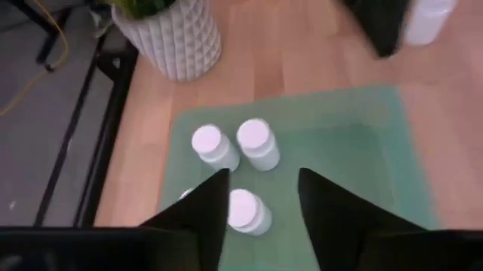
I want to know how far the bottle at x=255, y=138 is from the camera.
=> about 25.6 cm
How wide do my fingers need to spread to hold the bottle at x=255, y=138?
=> about 3.8 cm
